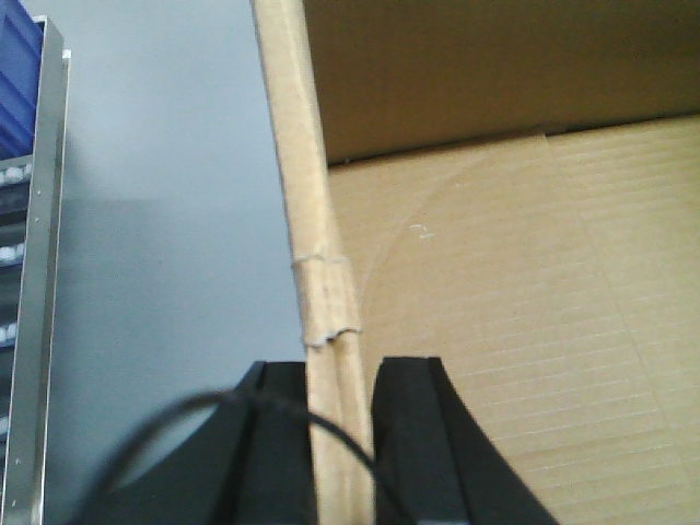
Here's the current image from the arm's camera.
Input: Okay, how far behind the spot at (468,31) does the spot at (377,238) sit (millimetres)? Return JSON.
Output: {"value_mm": 58}
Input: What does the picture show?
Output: Dark gripper fingers sit at the edge of an open, seemingly empty cardboard box, with a grey surface, a metal rail and part of something blue to the left.
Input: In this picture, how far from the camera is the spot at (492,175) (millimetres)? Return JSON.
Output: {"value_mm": 324}
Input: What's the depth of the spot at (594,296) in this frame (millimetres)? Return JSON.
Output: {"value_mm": 300}
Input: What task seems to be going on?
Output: A gripper seems to be reaching over the edge of an open cardboard box, perhaps to handle the box.
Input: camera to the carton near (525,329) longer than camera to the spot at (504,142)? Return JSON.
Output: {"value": false}
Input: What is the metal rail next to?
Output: A conveyor-like row of dark rollers
